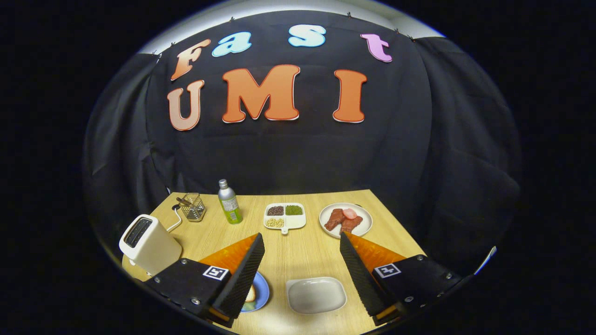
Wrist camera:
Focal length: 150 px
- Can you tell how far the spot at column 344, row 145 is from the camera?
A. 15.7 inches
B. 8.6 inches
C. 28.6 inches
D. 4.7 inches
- C.
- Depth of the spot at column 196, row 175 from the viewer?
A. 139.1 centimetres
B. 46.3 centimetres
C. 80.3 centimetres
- C.
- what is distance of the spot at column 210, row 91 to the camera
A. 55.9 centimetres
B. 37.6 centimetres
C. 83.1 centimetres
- A.
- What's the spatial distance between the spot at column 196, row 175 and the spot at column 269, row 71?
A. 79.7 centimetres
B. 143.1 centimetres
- A.
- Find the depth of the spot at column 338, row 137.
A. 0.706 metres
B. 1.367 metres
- A.
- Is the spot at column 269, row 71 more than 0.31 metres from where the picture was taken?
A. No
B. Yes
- B.
